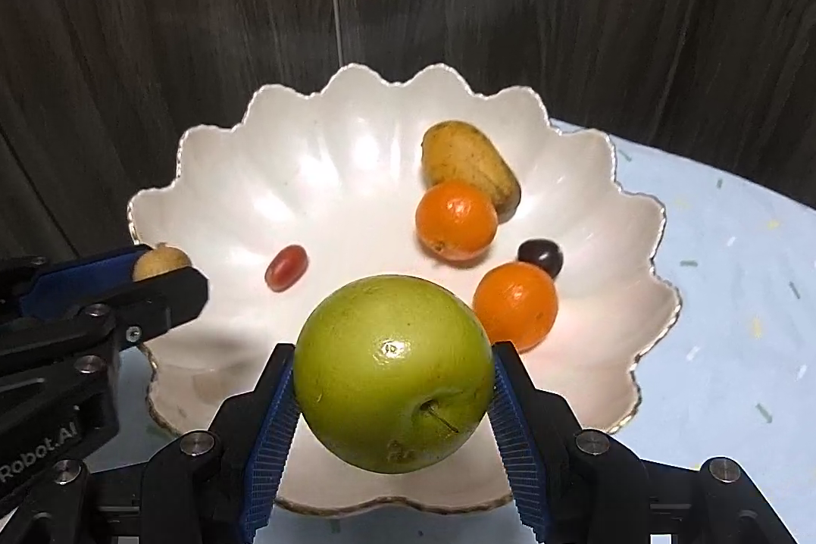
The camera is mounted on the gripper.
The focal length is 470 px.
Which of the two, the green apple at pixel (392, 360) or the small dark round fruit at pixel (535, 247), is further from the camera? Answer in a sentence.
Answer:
Comparing the green apple at pixel (392, 360) with the small dark round fruit at pixel (535, 247), the object at greater depth is the small dark round fruit.
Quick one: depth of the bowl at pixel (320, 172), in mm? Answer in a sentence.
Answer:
The bowl at pixel (320, 172) lies at roughly 317 mm from the camera.
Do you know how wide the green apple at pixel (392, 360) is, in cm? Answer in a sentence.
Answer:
The green apple at pixel (392, 360) is approximately 4.5 cm in width.
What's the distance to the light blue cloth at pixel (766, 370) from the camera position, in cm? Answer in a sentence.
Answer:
Relative to the camera, the light blue cloth at pixel (766, 370) sits at a depth of 21.6 cm.
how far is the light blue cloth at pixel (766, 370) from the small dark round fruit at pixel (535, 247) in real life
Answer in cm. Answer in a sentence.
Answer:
As the crow flies, the small dark round fruit at pixel (535, 247) to the light blue cloth at pixel (766, 370) is 18.0 cm.
